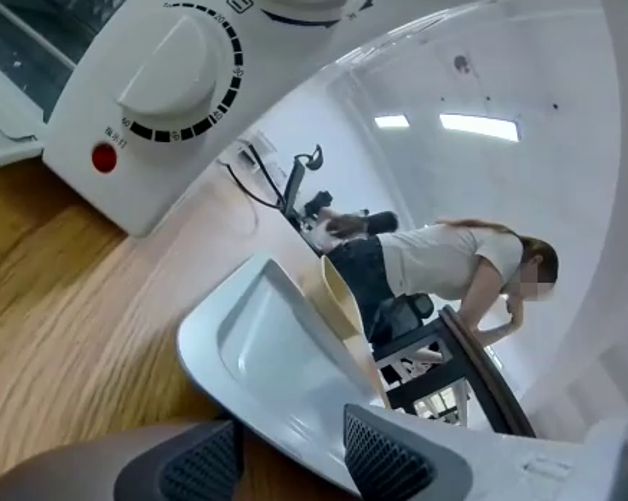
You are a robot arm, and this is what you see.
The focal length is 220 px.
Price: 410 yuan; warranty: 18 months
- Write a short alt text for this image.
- A wide-angle gripper view shows a white appliance with a dial beside a pale tray, with a person leaning over in the background.
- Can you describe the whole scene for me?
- A gripper with dark textured fingertips is held over a wood-grain surface, close to a pale tray and a white appliance with a dial and a red light. Behind them, a person in a white top and dark bottoms leans forward in a bright, white-walled room with ceiling lights. The view is tilted and curved by the wide-angle lens.
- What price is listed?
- The listed price is 410 yuan.
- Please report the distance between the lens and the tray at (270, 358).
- The distance between the lens and the tray at (270, 358) is 133 millimetres.
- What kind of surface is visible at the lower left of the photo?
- A brown wood-grain surface.
